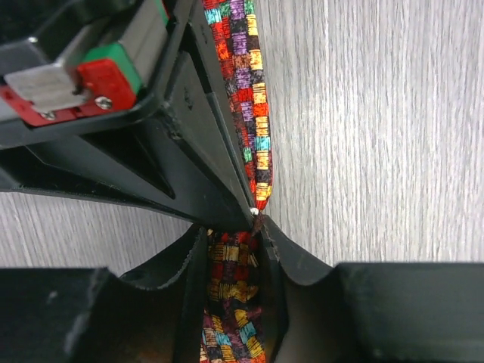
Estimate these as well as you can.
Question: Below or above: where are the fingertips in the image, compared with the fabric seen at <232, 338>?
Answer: above

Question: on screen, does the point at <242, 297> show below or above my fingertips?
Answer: below

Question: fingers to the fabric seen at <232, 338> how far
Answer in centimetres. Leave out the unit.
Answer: 5.4

